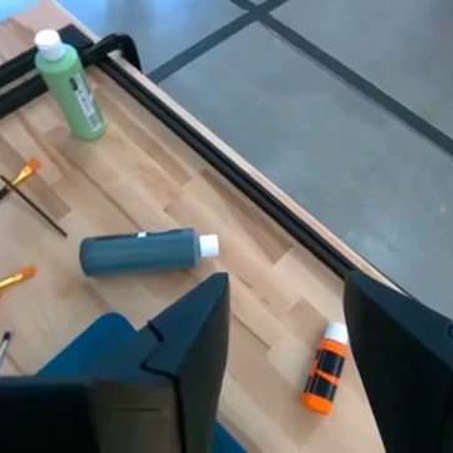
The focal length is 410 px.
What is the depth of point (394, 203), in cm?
160.4
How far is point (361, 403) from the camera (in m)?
0.466
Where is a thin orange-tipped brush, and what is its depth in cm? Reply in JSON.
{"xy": [34, 164], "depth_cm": 58.5}
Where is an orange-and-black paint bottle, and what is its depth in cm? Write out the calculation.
Pixel: (332, 347)
Opposite edges: (314, 411), (340, 324)
Apparent span = √((340 − 314)² + (411 − 324)²) = 91 px
Actual span ≈ 9.9 cm
Depth = focal length × actual span ÷ apparent span = 410 × 9.9 ÷ 91 = 44.6 cm
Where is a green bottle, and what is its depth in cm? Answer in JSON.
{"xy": [59, 64], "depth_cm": 49.3}
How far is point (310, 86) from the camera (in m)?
1.865
